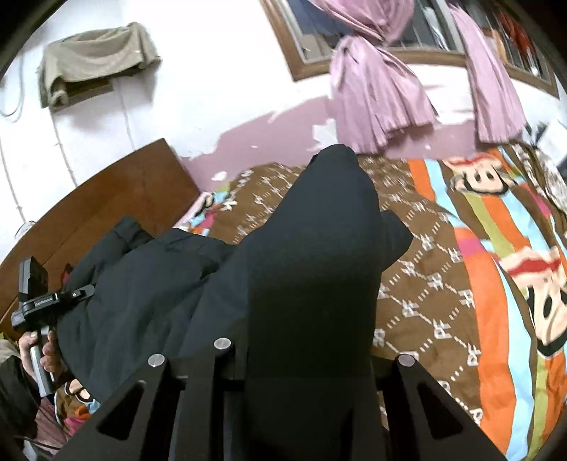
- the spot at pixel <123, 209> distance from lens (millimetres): 861
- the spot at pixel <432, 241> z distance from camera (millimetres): 356
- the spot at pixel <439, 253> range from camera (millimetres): 333
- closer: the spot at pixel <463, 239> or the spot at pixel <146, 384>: spot at pixel <146, 384>
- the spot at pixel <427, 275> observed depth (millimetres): 324
